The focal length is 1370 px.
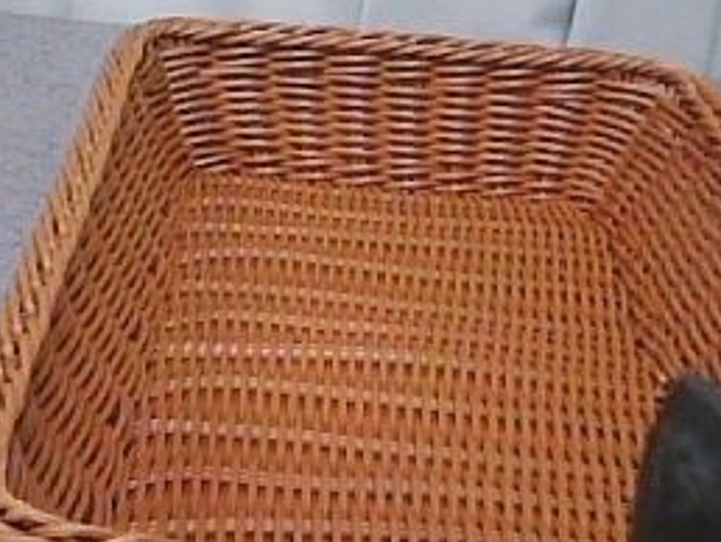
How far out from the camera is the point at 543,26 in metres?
0.757

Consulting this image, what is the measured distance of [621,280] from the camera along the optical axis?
52.5cm

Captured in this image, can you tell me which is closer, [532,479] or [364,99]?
[532,479]

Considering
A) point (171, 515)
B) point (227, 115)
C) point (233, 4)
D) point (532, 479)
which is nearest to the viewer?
point (171, 515)

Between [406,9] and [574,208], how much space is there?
21.6 cm

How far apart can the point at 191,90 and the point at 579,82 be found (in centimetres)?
16.0

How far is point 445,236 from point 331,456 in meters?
0.154

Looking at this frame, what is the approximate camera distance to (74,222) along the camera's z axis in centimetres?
40.3

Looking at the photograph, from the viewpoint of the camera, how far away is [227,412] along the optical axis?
423 millimetres

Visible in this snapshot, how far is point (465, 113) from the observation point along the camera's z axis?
572 mm

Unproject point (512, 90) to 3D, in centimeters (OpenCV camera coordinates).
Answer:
(6.3, -7.5, 57.2)

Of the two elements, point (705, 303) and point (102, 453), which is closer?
point (102, 453)

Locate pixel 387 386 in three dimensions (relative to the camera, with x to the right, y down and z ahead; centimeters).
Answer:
(0.8, 3.7, 44.6)

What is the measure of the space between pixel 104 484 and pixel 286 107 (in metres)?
0.234

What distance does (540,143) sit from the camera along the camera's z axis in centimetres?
57.7

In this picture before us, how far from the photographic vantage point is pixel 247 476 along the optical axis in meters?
0.397

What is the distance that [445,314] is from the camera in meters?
0.490

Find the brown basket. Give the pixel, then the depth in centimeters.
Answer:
(482, 372), 45.9 centimeters
